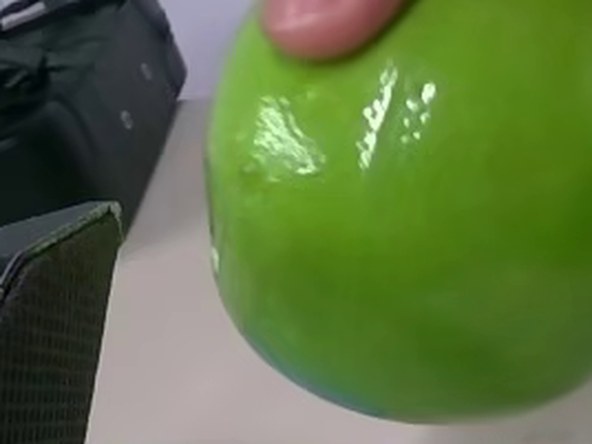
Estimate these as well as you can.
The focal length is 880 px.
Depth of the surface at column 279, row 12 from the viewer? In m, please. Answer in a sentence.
The distance between the lens and the surface at column 279, row 12 is 0.098 meters.
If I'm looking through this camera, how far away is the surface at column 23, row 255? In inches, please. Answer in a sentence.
The depth of the surface at column 23, row 255 is 3.1 inches.
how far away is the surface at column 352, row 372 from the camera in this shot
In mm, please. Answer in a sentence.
The surface at column 352, row 372 sits 115 millimeters from the camera.
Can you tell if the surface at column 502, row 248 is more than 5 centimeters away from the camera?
Yes.
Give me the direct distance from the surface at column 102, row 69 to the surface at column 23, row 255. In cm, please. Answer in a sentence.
The surface at column 23, row 255 lies at a distance from the surface at column 102, row 69 of about 60.1 centimeters.
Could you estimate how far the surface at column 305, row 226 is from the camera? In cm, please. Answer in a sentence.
The surface at column 305, row 226 appears at a camera distance of 10.3 centimeters.
